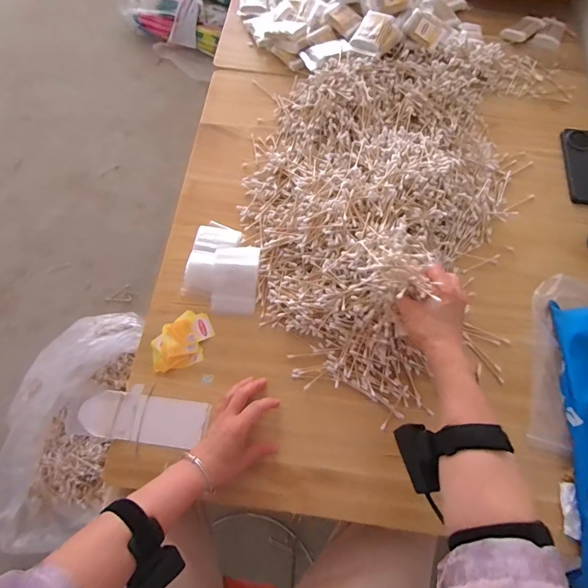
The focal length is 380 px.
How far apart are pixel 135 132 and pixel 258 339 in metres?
1.060

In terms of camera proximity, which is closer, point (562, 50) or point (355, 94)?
point (355, 94)

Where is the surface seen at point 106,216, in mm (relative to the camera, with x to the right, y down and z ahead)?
(-623, -259, 1273)

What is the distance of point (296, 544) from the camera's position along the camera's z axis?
2.818 ft

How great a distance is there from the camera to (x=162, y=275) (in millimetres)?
603

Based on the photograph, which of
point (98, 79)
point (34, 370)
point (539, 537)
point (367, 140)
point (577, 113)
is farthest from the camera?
point (98, 79)

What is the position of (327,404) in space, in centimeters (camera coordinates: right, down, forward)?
(4.6, 15.1, 52.2)

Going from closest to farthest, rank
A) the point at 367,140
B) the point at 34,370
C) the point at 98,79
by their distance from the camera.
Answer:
1. the point at 367,140
2. the point at 34,370
3. the point at 98,79

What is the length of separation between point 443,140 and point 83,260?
1.035m

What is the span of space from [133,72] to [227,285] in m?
1.239

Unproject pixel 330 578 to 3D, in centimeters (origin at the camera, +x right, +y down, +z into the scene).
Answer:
(4.6, 35.6, 47.9)

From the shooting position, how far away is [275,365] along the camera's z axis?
0.547 meters

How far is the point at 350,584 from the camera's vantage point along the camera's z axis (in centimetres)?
46.6

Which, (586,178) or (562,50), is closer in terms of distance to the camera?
(586,178)

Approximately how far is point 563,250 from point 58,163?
136.6 centimetres

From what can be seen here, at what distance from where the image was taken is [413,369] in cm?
53.9

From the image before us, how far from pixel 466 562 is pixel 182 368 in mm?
399

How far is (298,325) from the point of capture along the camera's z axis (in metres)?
0.551

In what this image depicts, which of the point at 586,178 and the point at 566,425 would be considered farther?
the point at 586,178

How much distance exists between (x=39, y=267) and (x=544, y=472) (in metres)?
1.309

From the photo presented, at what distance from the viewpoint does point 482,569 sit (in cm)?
29.1

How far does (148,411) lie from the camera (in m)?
0.534

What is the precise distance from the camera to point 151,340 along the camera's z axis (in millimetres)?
567
